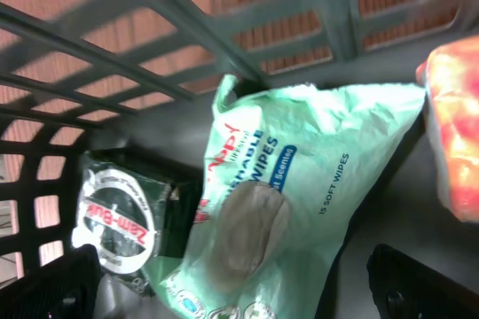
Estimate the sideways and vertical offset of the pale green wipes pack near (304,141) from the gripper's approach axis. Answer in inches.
1.1 in to the right; 1.3 in up
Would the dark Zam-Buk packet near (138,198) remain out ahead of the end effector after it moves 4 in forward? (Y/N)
N
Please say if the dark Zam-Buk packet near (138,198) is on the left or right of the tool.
Left
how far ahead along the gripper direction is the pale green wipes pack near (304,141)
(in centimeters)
2.6 cm
